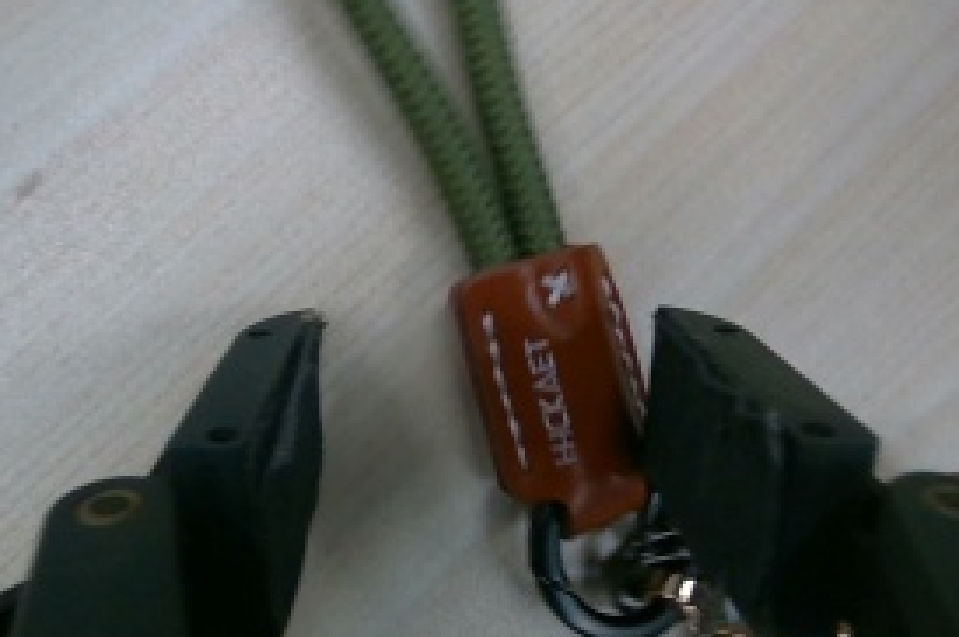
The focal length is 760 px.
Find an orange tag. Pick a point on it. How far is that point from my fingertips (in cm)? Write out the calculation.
Where the fingertips would meet: pixel (487, 365), depth ≈ 11.4 cm
Orange tag: pixel (540, 309), depth ≈ 10.5 cm
Forward = object depth − fingertip depth = 10.5 − 11.4 = -0.9 cm
Right of the fingertips ≈ 0.7 cm
Down from the fingertips ≈ -0.8 cm
Total distance = √(forward² + right² + down²) = √((-0.9)² + 0.7² + (-0.8)²) = 1.4 cm
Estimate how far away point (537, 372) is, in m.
0.10
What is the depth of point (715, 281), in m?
0.12
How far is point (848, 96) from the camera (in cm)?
12.5
